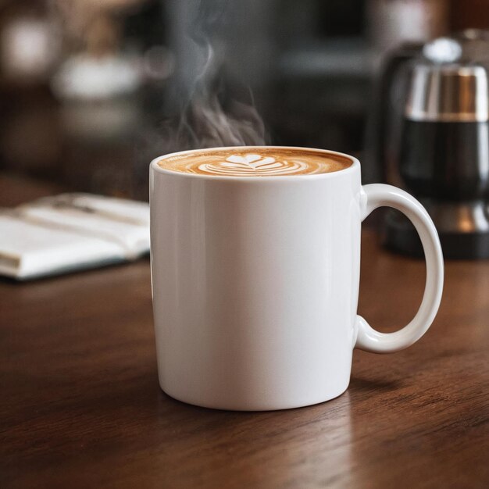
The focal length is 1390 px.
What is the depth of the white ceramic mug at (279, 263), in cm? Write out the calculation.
Endpoints: (151, 274), (445, 274)
Real size ≈ 11.1 cm
Size in pixels = 445 - 151 = 294 px
Distance = focal length · real size / size in pixels = 1390 · 11.1 / 294 = 52.5 cm
